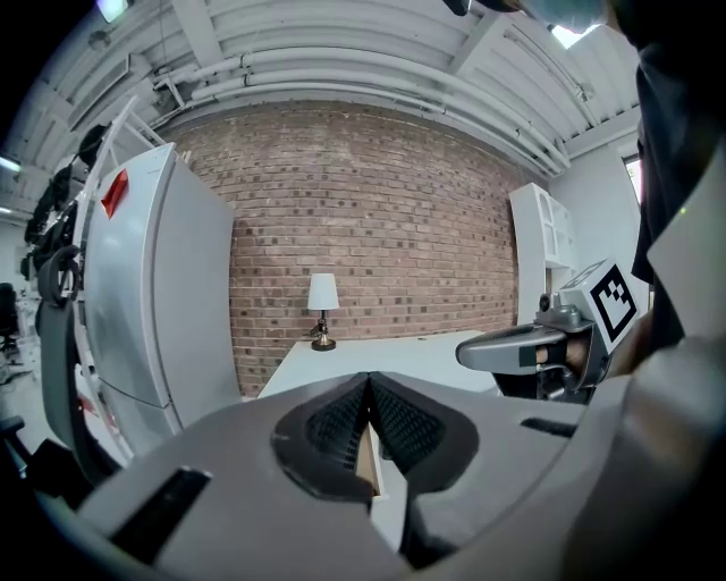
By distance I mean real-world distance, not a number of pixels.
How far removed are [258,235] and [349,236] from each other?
557 millimetres

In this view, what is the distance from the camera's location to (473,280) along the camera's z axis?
3.888 ft

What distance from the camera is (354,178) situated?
1009 mm

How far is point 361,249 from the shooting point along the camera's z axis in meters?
1.02

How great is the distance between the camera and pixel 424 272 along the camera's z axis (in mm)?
1102

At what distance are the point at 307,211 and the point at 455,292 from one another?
1.13 meters

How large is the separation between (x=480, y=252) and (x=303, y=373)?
4.749 feet

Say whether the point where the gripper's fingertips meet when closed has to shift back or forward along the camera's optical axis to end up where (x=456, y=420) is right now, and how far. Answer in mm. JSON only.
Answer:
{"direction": "back", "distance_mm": 61}

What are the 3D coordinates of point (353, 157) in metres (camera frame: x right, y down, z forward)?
(-0.070, -0.907, 1.005)

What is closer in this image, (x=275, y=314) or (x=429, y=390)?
(x=429, y=390)

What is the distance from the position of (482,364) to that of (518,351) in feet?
0.13

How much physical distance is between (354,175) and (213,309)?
113.0 centimetres

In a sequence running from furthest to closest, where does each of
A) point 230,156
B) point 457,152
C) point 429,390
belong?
point 457,152, point 230,156, point 429,390

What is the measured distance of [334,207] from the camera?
0.99m

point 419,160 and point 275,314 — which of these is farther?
point 419,160

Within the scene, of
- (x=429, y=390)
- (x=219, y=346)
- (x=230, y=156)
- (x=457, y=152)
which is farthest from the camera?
(x=457, y=152)

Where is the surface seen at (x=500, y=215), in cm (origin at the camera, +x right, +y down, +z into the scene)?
(126.9, -68.6, 126.2)

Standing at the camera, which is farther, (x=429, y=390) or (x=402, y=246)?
(x=402, y=246)

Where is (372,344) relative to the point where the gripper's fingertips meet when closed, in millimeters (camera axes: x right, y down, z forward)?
(43, 261, 832)

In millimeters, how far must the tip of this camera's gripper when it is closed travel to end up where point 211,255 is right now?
924

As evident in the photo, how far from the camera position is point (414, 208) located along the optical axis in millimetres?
1088

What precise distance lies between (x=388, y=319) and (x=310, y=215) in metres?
0.80

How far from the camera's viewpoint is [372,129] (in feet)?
3.38

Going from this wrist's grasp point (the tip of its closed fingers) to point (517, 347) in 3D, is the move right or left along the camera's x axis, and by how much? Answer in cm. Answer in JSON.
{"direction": "right", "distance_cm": 13.0}

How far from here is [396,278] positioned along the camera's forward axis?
1063mm

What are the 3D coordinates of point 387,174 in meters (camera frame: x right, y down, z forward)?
(0.164, -0.796, 1.050)

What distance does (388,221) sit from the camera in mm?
1052
